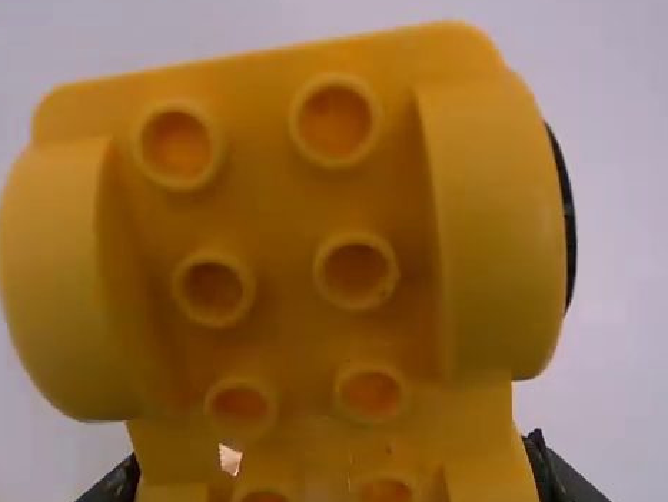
**Which is closer: the surface at (571, 449), the surface at (262, 179)?**
The surface at (262, 179).

**Which is closer: the surface at (241, 79), the surface at (641, 75)?**
The surface at (241, 79).

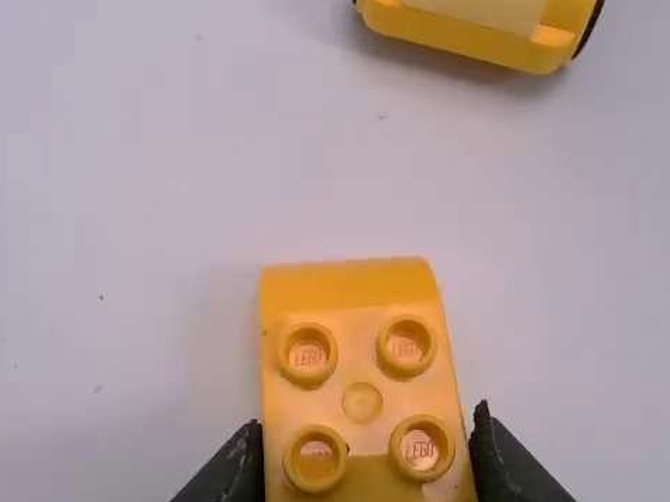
**Which is closer: the surface at (619, 133), the surface at (608, 330)?**
The surface at (608, 330).

**Which is closer: the surface at (442, 33), the surface at (47, 415)?**
The surface at (47, 415).

